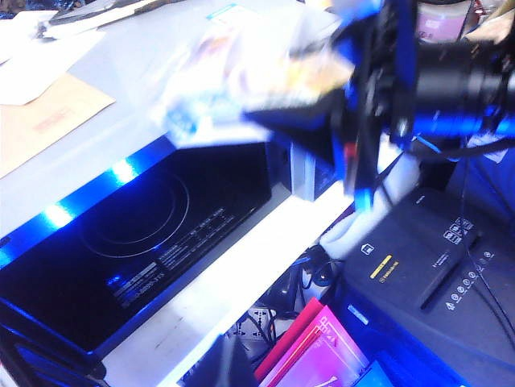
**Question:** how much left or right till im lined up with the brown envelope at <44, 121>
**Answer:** Left by 19.1 cm.

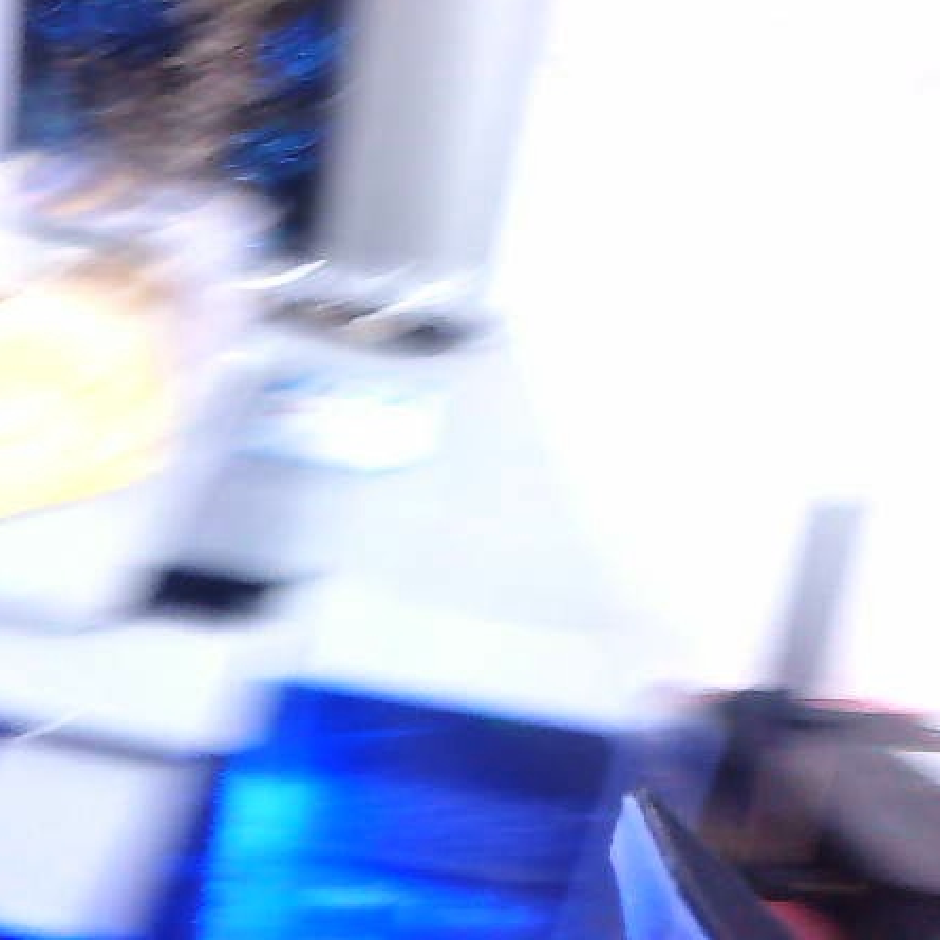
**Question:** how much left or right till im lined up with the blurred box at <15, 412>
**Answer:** Left by 5.5 cm.

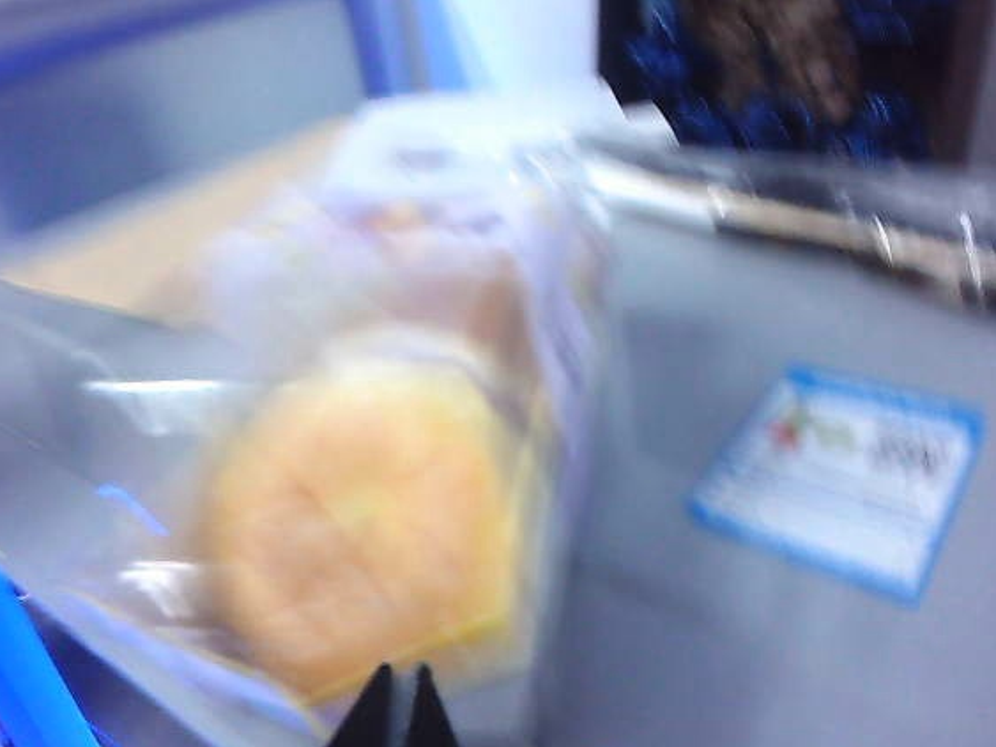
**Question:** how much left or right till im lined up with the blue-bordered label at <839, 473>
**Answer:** Right by 8.7 cm.

